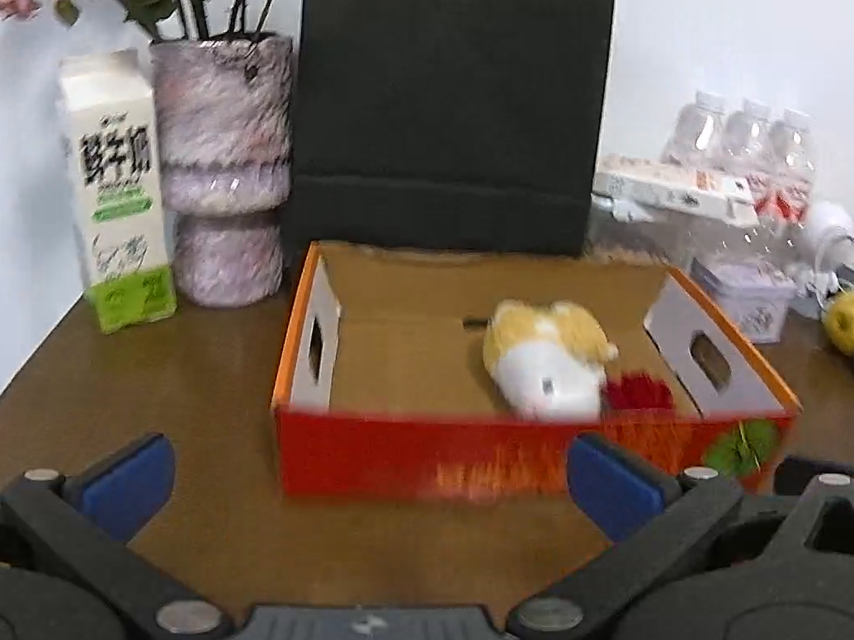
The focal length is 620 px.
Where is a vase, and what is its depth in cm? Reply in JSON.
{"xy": [220, 95], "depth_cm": 45.8}
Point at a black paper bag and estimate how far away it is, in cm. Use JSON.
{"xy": [450, 68], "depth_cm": 46.4}
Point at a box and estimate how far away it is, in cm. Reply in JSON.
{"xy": [385, 397], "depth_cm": 44.5}
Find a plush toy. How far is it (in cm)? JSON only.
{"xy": [546, 360], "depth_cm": 40.3}
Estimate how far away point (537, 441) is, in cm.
31.8
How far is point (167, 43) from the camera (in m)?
0.446
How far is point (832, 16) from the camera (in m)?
0.509
